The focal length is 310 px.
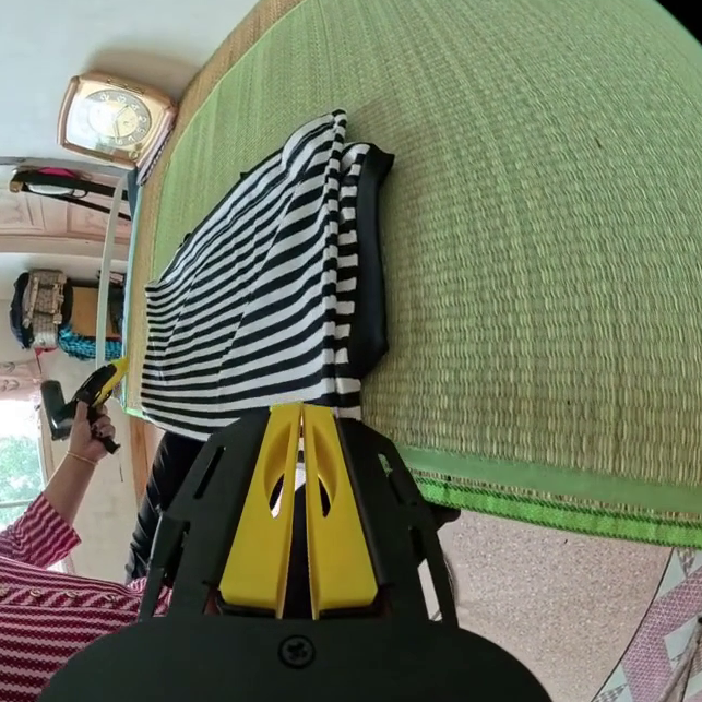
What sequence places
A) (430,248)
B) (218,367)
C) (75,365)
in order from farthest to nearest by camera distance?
(75,365), (218,367), (430,248)

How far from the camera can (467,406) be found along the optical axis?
0.15 metres

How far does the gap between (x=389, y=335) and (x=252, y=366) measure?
0.13 m

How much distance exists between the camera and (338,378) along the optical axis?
0.599 ft

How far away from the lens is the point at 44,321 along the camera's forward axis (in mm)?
1254

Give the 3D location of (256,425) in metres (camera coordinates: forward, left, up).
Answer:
(0.099, 0.032, -0.025)

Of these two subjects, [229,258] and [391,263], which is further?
[229,258]

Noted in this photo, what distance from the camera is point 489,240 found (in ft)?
0.51

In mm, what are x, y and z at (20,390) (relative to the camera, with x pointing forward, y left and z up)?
(1420, 2466, -137)

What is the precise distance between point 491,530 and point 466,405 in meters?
0.58

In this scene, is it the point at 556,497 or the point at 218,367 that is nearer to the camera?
the point at 556,497

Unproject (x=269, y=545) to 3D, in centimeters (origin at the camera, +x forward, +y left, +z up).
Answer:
(5.9, 1.8, -4.4)

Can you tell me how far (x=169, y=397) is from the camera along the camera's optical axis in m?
0.41

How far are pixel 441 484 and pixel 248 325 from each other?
0.21m

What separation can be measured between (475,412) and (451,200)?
0.400ft

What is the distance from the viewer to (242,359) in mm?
272

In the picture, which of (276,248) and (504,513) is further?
(276,248)

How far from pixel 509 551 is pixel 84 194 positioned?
1.69 meters

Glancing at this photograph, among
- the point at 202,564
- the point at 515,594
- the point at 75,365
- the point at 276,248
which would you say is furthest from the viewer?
the point at 75,365

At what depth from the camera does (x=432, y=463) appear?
15.4 cm

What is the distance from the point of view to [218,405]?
301 mm

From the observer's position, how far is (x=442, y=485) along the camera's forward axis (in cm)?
15.0

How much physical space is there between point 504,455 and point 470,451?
0.71 inches
